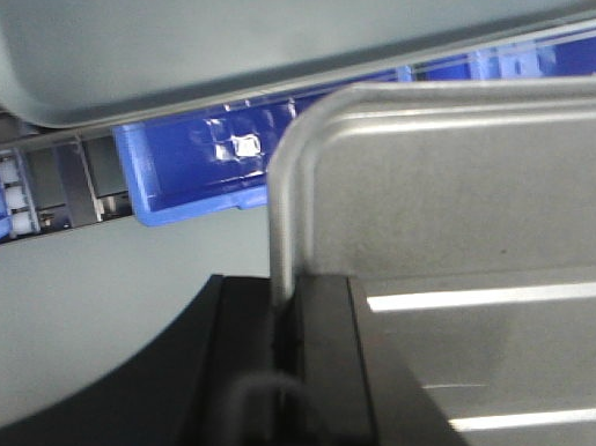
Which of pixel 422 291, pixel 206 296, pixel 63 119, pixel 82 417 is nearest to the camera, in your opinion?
pixel 82 417

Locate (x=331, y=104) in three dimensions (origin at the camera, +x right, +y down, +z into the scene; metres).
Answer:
(0.007, -0.025, 0.117)

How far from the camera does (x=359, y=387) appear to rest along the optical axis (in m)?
0.080

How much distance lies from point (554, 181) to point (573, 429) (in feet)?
0.275

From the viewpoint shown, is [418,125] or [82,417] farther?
[418,125]

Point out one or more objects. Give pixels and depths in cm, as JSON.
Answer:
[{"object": "grey tray", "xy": [264, 24], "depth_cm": 27.2}]

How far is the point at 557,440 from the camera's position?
6.92 inches

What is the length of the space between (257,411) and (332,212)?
0.058 metres

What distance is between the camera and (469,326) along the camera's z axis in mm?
147

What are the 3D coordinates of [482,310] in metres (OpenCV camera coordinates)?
(0.045, 0.022, 0.145)

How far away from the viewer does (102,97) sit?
26.6 centimetres

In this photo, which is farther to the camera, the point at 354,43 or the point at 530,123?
the point at 354,43

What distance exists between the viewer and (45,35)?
0.850 feet

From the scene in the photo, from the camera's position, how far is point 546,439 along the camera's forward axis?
0.575ft

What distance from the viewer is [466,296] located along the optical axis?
0.143 m

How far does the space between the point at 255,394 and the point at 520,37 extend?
260 mm

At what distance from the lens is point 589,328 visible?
153mm
